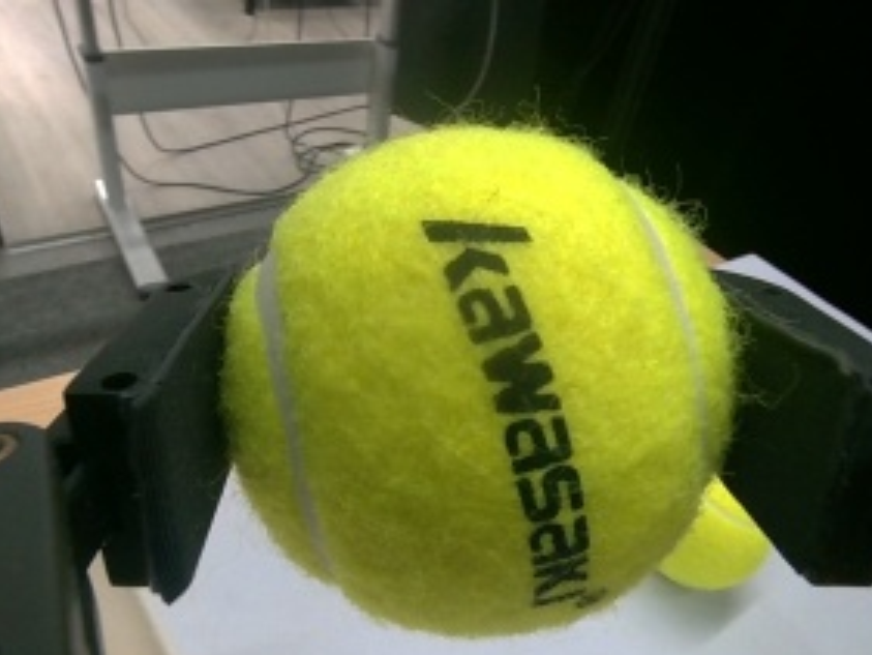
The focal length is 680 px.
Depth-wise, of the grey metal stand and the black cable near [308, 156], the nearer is the grey metal stand.
